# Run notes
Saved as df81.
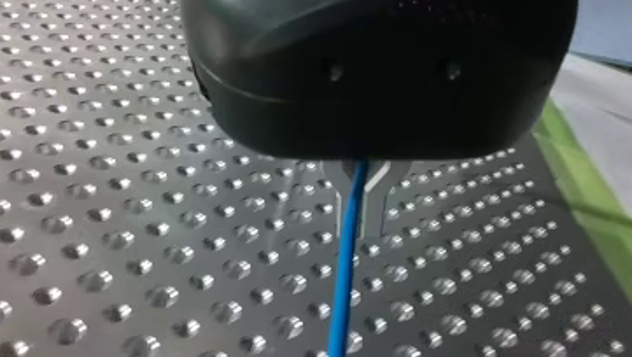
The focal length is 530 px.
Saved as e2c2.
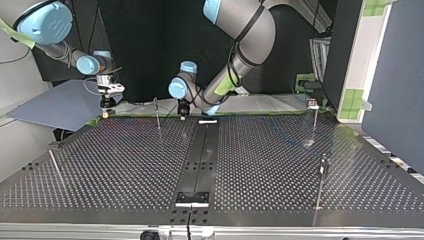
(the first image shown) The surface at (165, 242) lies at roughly 18.3 cm from the camera.
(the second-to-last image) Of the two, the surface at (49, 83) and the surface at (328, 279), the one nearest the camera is the surface at (328, 279).
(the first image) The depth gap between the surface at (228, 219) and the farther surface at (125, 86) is 6.2 cm.
